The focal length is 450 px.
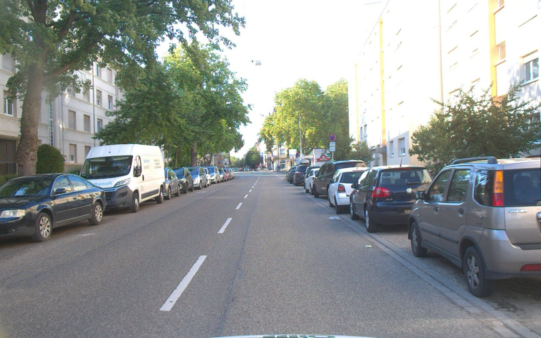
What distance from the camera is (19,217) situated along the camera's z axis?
9.31 m

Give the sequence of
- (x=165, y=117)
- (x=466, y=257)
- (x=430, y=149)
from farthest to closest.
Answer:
(x=165, y=117)
(x=430, y=149)
(x=466, y=257)

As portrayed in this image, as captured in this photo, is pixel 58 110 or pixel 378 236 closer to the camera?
pixel 378 236

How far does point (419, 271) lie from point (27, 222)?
771 centimetres

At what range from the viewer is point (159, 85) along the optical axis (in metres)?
36.1

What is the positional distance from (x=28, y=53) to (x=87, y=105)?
103 ft

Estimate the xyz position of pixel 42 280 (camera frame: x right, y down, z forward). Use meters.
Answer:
(-3.01, 1.42, 5.90)

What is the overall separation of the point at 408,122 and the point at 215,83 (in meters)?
32.1

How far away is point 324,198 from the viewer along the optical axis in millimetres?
21285

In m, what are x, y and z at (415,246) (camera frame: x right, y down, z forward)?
(2.45, 1.34, 7.96)

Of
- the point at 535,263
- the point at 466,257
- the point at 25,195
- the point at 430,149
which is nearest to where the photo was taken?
the point at 535,263

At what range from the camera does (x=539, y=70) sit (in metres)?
20.2

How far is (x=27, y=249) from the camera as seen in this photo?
8607 millimetres

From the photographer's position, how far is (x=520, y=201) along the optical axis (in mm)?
4911

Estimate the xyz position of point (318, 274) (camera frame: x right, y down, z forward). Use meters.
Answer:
(0.61, 1.45, 6.42)

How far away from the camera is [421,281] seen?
6.03 m

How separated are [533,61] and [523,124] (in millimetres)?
4789

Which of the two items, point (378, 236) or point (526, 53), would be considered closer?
point (378, 236)

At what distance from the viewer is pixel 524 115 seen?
20132 mm

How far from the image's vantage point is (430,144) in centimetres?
2839

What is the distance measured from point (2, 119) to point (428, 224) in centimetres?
3246

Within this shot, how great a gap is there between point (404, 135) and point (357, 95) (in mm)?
28313

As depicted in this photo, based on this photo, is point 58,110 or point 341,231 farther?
point 58,110
